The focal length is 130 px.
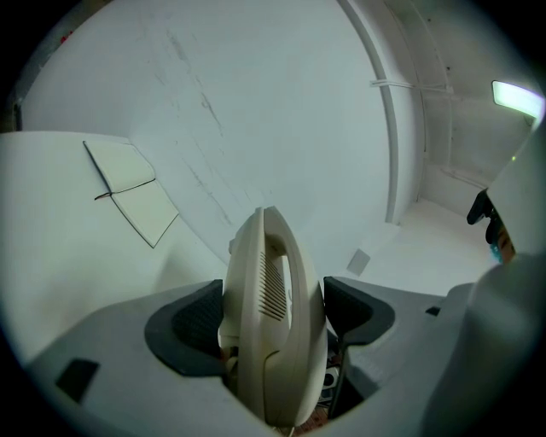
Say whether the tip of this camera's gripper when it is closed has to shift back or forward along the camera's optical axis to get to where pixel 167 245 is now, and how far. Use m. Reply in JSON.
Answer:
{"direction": "forward", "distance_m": 0.192}

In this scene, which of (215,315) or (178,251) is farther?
(178,251)

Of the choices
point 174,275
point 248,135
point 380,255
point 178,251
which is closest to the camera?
point 174,275

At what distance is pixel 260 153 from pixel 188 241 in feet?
1.381

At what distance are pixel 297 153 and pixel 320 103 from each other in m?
0.267

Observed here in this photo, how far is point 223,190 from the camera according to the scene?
1.490 ft

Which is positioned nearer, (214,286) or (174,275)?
(214,286)

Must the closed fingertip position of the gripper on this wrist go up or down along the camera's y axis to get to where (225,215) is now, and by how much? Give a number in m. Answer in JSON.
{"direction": "up", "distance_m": 0.059}

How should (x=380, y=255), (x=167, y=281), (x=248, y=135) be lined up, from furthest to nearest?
(x=380, y=255), (x=248, y=135), (x=167, y=281)

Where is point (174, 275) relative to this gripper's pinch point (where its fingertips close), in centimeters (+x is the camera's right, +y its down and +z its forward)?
(-27.0, 10.1, 16.4)

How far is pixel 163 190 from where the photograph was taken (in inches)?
14.41

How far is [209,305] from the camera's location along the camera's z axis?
0.207 feet

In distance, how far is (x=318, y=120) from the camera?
47.5cm

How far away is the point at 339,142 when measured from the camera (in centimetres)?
55.6

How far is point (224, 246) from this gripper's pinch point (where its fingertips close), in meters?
0.490

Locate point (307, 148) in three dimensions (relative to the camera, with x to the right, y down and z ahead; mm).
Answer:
(146, -297, 509)

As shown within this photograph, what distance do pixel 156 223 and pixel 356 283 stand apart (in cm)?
43.4

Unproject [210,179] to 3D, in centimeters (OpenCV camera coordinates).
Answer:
(-22.5, -13.2, 42.2)

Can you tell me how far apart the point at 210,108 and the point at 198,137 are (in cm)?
10.8

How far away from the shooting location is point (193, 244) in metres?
0.436

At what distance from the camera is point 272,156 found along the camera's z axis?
0.472 m

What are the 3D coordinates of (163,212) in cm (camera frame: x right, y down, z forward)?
(-34.4, -1.2, 33.1)

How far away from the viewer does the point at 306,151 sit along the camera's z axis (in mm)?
514

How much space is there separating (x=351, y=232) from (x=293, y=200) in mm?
606

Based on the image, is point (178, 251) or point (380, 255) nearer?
point (178, 251)

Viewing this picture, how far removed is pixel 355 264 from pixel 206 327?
1273mm

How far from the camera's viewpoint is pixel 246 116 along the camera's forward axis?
0.381m
